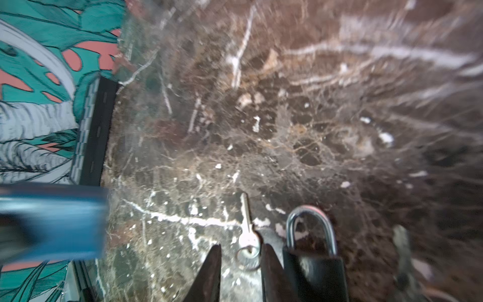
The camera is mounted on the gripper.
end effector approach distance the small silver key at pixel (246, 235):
2.7cm
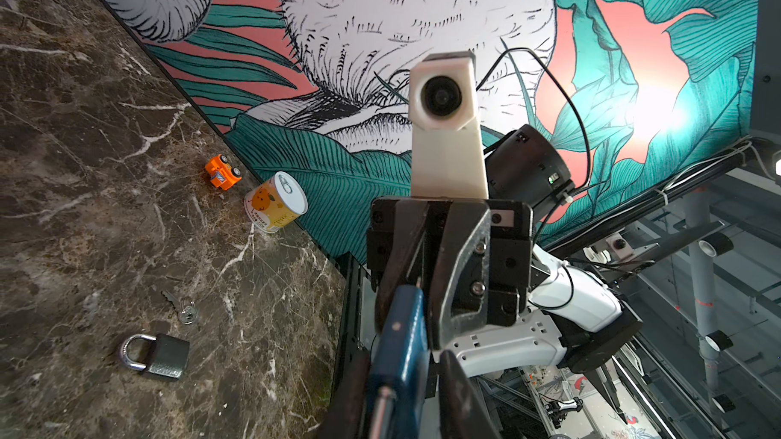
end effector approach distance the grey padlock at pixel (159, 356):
10.5cm
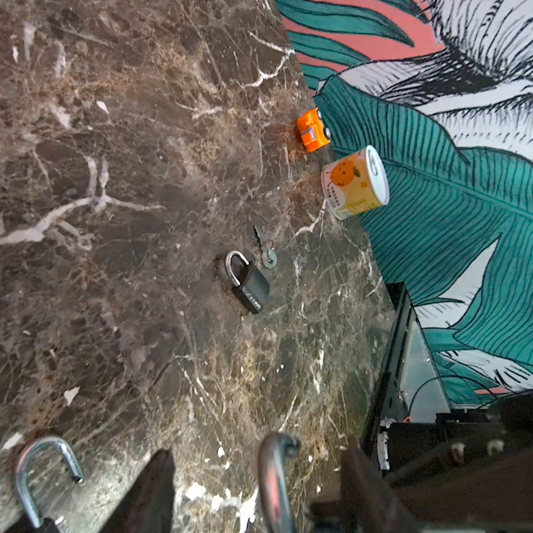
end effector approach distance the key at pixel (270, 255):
23.6cm
